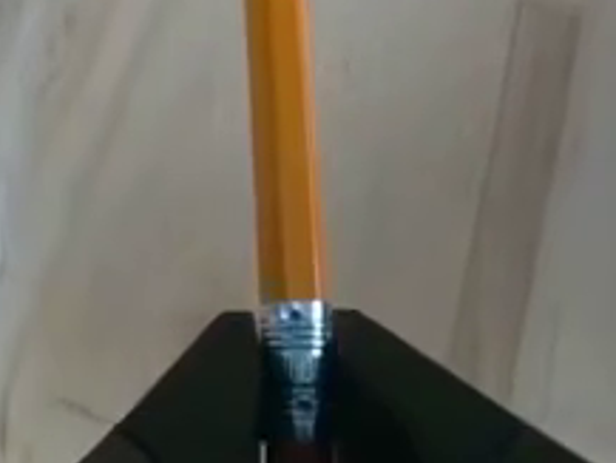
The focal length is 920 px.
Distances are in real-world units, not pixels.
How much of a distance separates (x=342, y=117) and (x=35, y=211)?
48mm

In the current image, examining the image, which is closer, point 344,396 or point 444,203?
point 344,396

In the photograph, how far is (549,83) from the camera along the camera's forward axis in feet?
0.491

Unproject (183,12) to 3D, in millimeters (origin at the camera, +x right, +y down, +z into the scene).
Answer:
(-19, -32, 134)

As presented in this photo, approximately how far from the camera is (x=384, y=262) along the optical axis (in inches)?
5.58

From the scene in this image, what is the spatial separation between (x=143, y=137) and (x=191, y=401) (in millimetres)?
62

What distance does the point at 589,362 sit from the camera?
0.495ft

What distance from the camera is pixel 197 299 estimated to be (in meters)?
0.134

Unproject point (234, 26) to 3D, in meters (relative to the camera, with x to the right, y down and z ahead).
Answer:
(-0.011, -0.030, 0.136)

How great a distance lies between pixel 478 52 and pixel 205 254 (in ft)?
0.175

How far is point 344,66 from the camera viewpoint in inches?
5.52

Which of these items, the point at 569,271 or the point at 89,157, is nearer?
the point at 89,157

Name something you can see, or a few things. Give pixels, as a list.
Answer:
- orange pencil [271,35]

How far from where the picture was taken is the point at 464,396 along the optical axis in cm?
8.3

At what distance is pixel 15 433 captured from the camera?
0.126m

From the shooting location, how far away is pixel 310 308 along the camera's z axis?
3.84 inches

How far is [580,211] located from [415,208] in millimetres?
28

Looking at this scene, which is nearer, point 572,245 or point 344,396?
point 344,396
